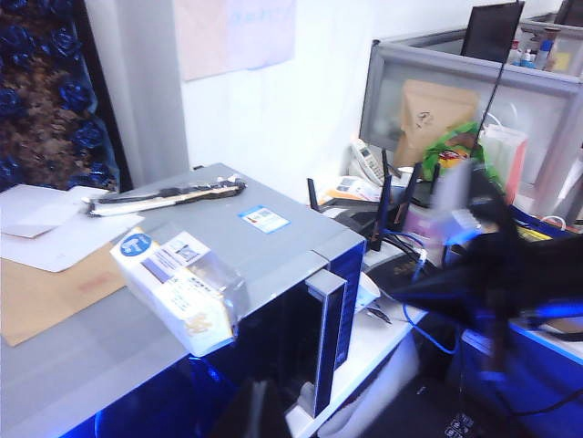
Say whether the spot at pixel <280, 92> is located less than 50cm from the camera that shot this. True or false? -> false
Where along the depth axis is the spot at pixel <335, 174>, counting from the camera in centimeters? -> 123.3cm
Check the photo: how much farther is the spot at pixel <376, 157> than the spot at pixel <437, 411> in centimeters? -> 36.8cm
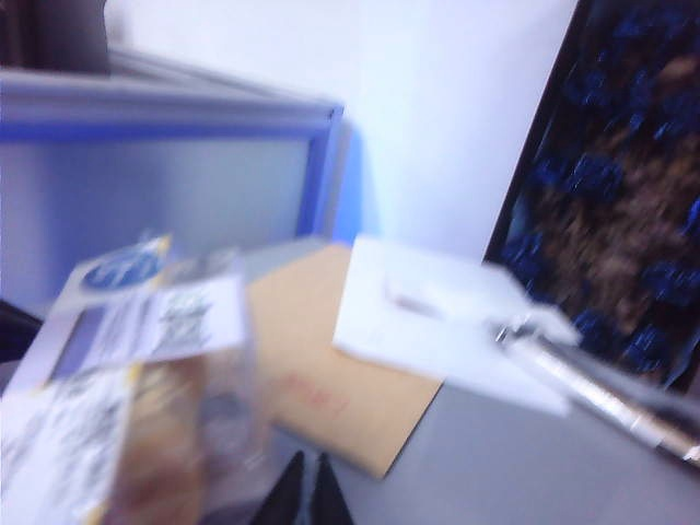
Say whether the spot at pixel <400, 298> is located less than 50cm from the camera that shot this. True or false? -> true
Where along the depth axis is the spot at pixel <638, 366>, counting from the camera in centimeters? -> 45.9cm
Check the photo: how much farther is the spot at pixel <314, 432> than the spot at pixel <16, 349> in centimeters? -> 6.1cm
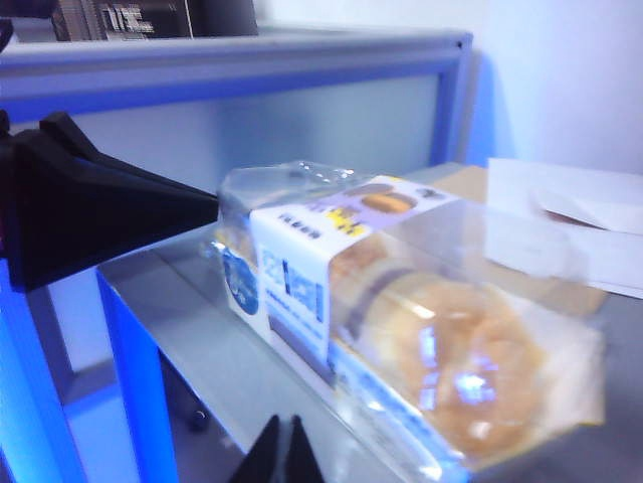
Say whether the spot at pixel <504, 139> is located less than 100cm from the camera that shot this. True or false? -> true
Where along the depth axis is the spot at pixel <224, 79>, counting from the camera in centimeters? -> 40.8cm
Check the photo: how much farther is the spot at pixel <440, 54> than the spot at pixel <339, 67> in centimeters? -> 10.6cm
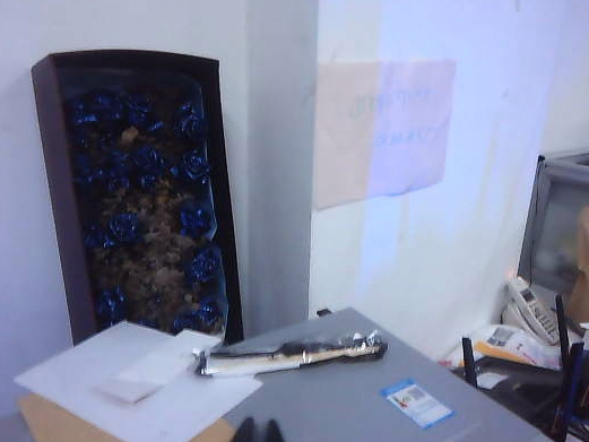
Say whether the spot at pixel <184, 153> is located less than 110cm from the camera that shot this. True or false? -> true
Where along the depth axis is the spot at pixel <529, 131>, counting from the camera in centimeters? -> 102.5cm
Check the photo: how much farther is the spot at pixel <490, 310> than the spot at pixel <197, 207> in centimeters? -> 37.9cm
